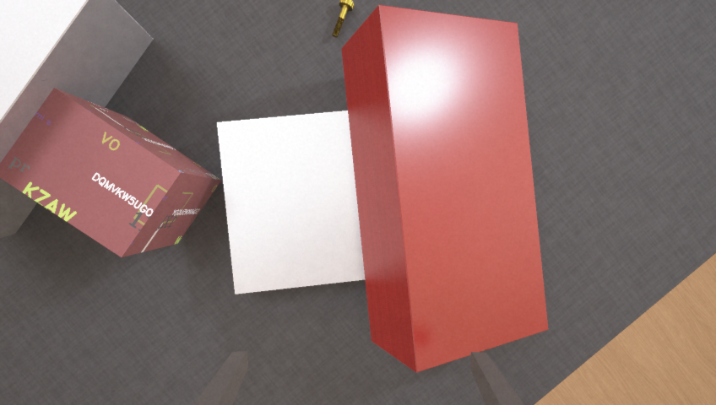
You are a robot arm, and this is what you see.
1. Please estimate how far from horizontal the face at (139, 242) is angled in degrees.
approximately 90°
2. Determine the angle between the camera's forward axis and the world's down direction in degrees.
approximately 3°
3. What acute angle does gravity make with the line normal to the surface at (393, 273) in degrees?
approximately 69°
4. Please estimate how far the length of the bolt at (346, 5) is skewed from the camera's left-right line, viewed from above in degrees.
approximately 70°
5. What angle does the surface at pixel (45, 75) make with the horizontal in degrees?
approximately 76°
